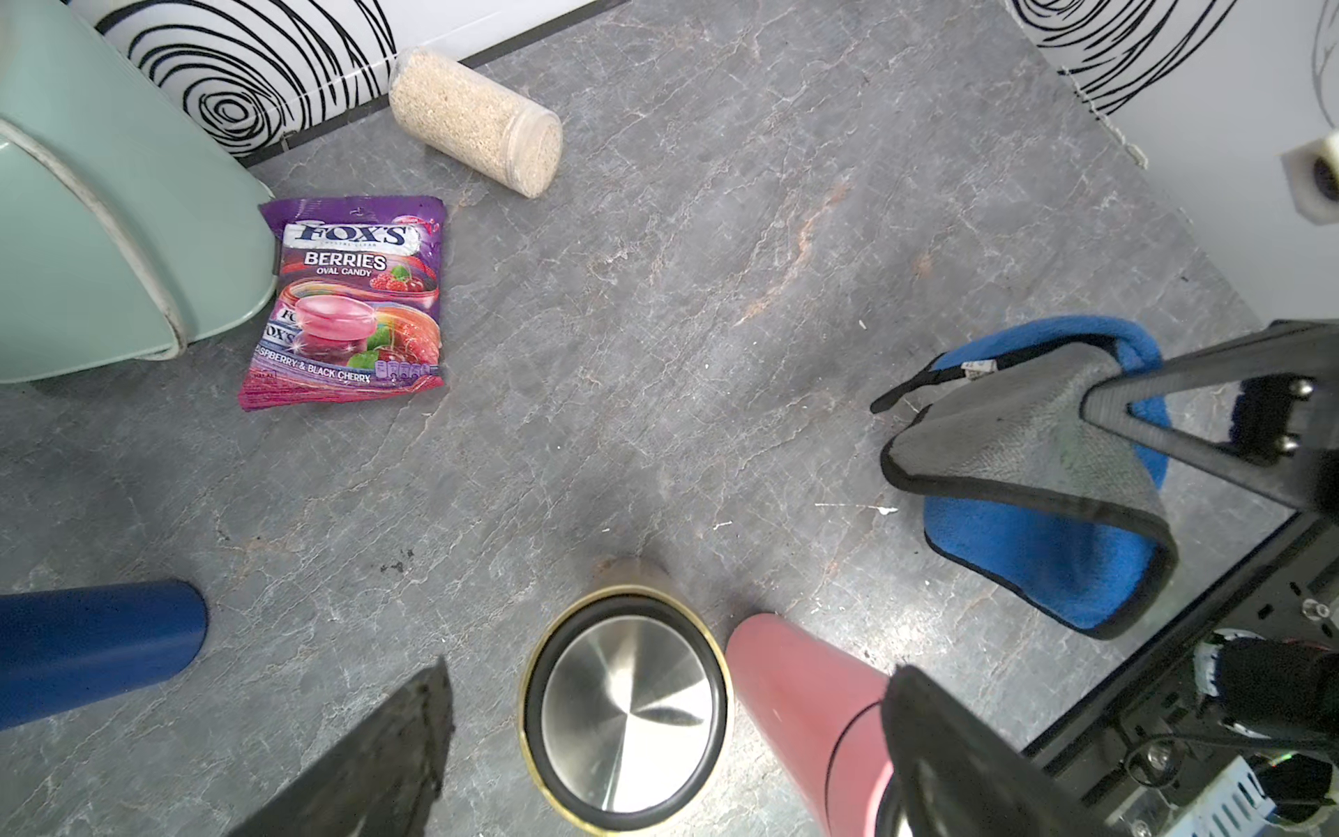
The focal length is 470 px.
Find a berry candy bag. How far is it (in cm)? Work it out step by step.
Position in the image: (351, 341)
Endpoints: (341, 401), (343, 197)
Size in pixels = sqrt((343 - 341)^2 + (401 - 197)^2) = 204 px
Actual size ≈ 16.0 cm
Depth = focal length * actual size / size in pixels = 470 * 16.0 / 204 = 36.9 cm
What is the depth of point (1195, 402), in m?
0.416
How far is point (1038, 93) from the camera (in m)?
0.477
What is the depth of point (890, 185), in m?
0.443
